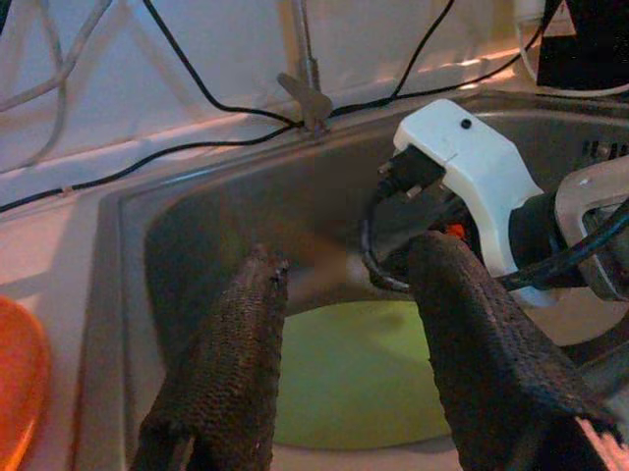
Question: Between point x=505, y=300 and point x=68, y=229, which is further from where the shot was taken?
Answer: Point x=68, y=229.

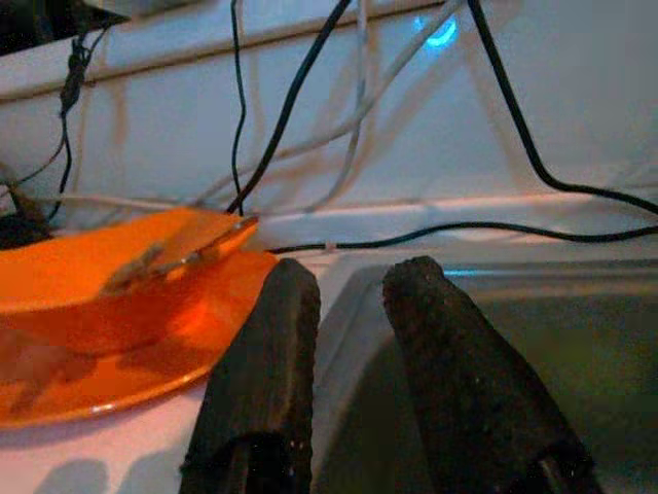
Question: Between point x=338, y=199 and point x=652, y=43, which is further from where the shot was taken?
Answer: Point x=338, y=199.

